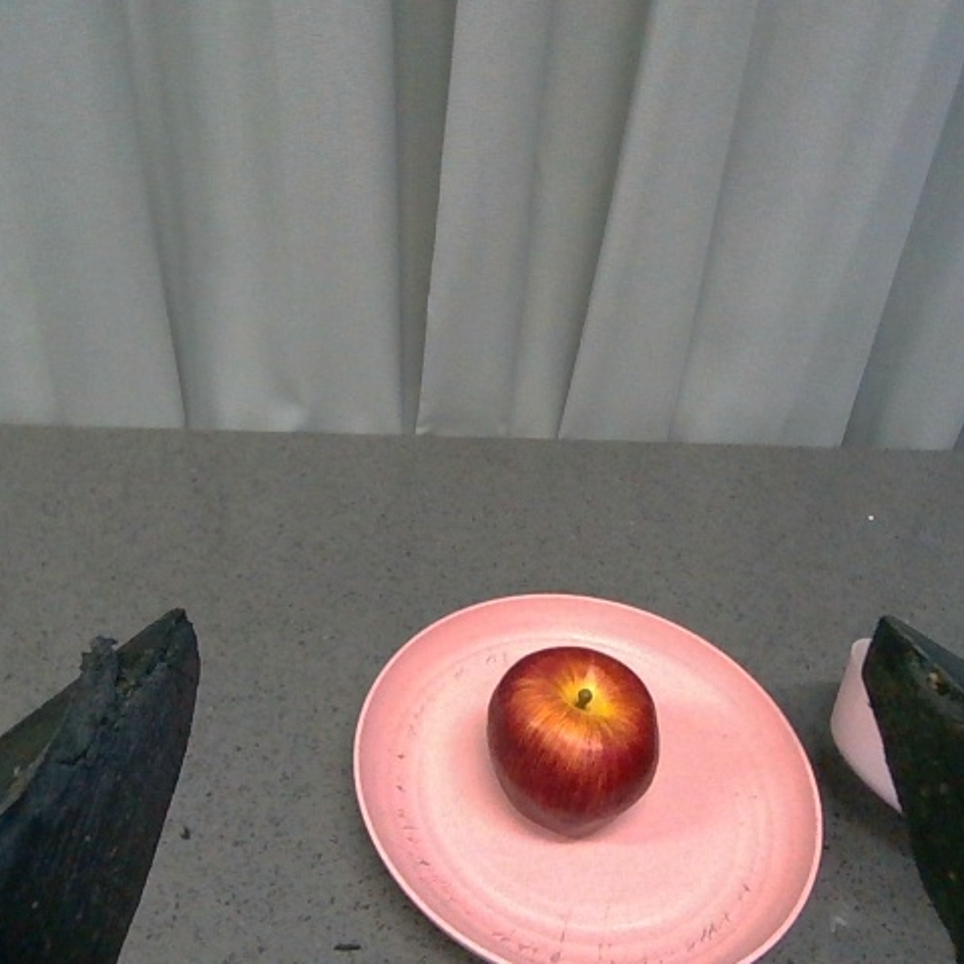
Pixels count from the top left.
The physical width of the apple comes out to 3 inches.
